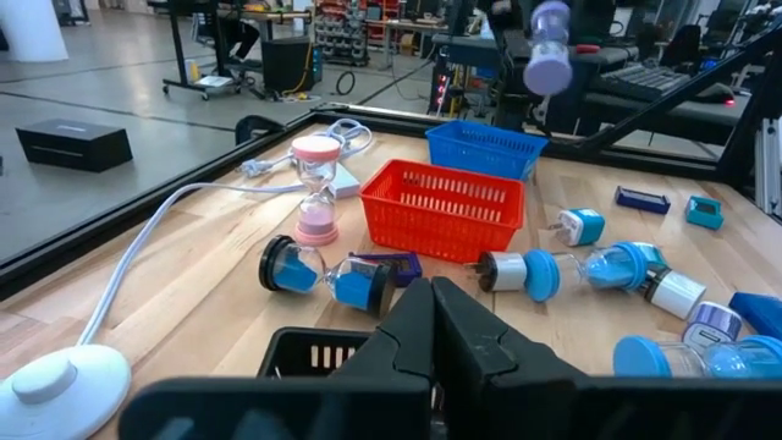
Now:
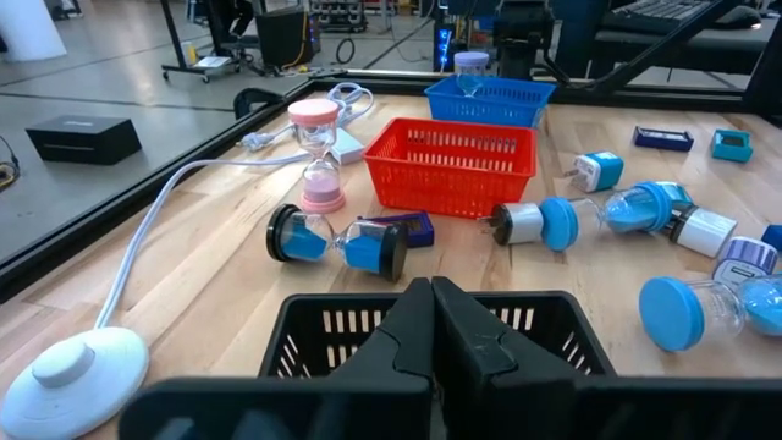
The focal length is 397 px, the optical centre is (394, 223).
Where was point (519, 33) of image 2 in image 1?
[514, 87]
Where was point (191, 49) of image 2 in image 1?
[194, 67]
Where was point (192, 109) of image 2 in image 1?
[188, 124]
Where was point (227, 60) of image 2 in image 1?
[229, 81]
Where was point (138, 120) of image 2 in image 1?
[133, 130]
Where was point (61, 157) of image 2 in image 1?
[48, 159]
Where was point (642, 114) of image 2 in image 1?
[624, 174]
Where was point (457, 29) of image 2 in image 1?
[456, 75]
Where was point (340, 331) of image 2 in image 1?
[326, 367]
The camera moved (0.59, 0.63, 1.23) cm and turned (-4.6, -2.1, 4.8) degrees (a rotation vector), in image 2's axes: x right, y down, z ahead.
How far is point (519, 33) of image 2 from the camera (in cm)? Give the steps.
Same point in image 1: (514, 87)
Lens distortion: small
Without the rotation = (514, 87) rotated by (4.6, 2.1, -4.8) degrees = (521, 38)
Disparity in y = 38 - 33 = 5 px, too small to triangulate
Estimated depth ≈ 60.4 cm
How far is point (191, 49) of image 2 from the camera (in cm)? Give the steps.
Same point in image 1: (194, 67)
Lens distortion: small
Without the rotation = (194, 67) rotated by (4.6, 2.1, -4.8) degrees = (192, 50)
Disparity in x = 192 - 191 = 1 px, too small to triangulate
Estimated depth ≈ 406.4 cm
